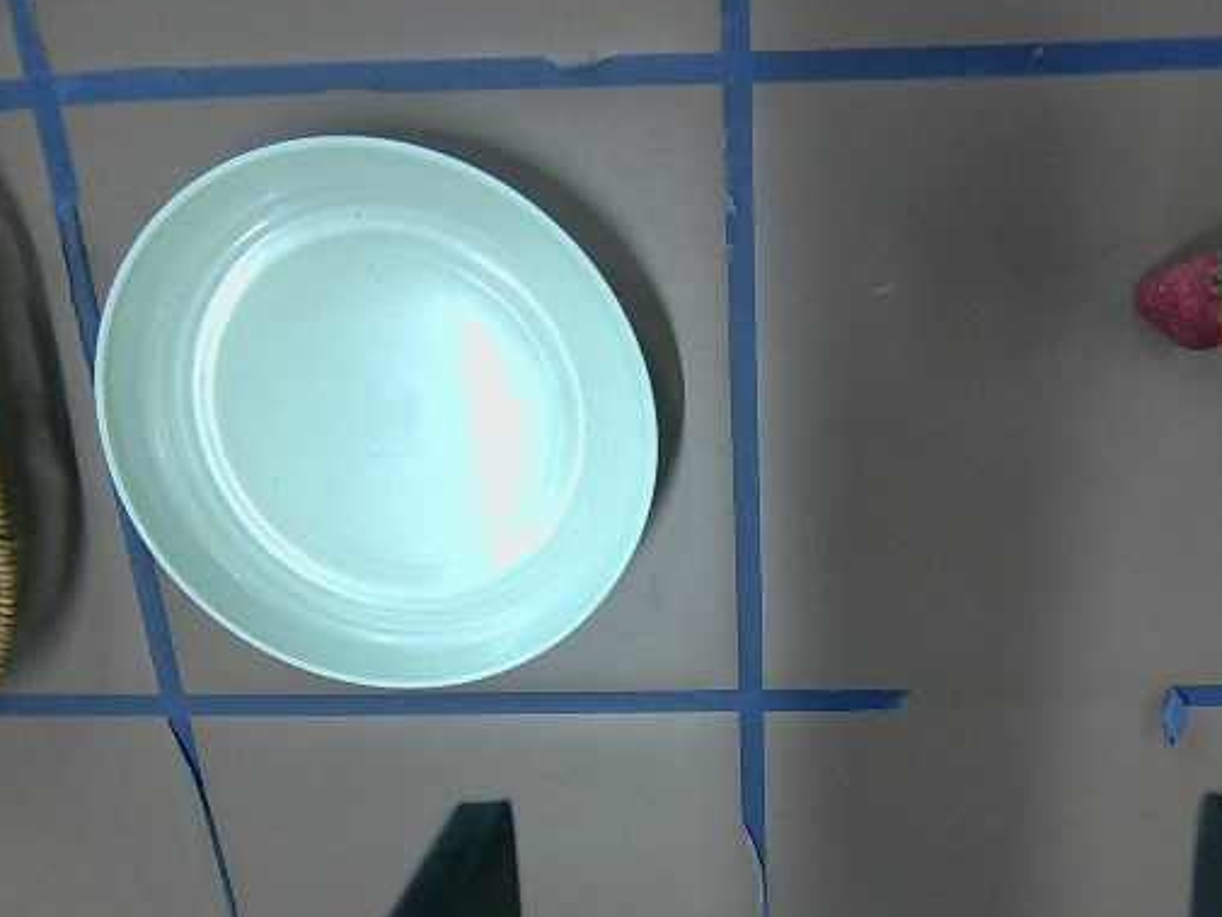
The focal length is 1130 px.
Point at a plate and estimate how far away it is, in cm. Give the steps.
Pixel: (378, 410)
Edge pixels: (98, 412), (654, 412)
Size in pixels = 654 − 98 = 556 px
Physical size ≈ 19.7 cm
Depth = focal length × physical size / size in pixels = 1130 × 19.7 / 556 = 40.0 cm
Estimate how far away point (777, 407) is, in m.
0.417
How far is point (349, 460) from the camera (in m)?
0.422
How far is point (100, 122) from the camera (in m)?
0.388
